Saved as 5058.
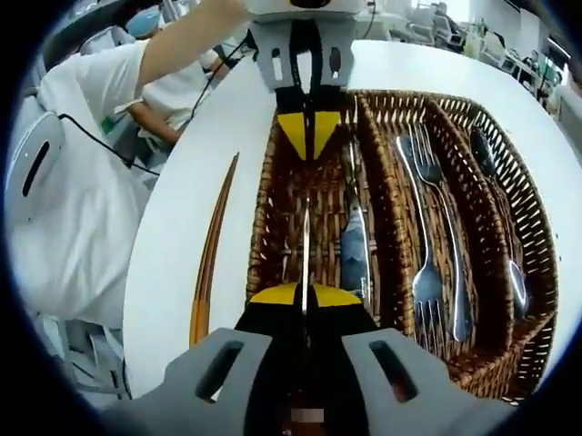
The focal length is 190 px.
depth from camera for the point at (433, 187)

It's roughly 0.145 m from the lens.

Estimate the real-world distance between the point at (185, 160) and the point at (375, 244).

Close to 0.276 m.

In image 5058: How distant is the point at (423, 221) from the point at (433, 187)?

About 0.036 m, straight-line.

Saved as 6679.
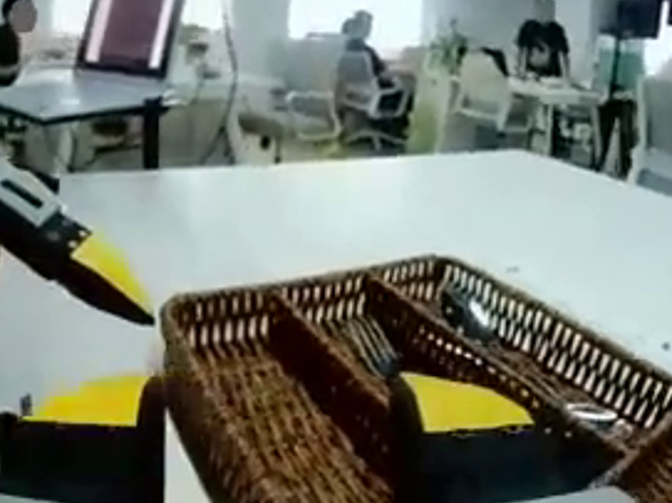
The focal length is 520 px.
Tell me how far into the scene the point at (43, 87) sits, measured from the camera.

The depth is 0.841 m.

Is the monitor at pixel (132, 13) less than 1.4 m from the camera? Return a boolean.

true

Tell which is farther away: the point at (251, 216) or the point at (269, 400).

The point at (251, 216) lies farther out.

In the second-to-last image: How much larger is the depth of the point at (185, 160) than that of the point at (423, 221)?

Roughly 0.115 m farther from the camera.

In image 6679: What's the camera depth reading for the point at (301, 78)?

That's 2.675 m.

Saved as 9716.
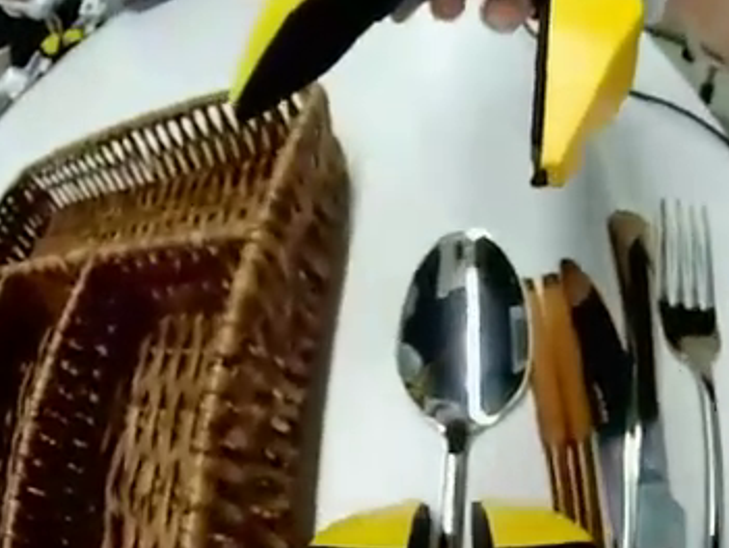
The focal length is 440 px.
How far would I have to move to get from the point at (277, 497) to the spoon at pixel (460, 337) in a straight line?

About 0.076 m apart.

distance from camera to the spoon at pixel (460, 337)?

It's about 0.137 m away.

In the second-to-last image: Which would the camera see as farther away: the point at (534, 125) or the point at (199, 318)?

Probably the point at (534, 125).

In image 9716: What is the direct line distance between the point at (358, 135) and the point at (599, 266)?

That's roughly 0.164 m.

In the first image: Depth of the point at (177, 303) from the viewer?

Close to 0.146 m.

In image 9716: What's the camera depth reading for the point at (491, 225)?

Roughly 0.190 m from the viewpoint.

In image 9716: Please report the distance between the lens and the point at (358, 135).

That's 0.263 m.

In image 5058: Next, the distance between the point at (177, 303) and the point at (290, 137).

~0.193 m

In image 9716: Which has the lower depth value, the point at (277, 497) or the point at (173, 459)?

The point at (277, 497).

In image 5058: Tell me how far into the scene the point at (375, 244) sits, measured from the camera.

The point at (375, 244) sits about 0.135 m away.

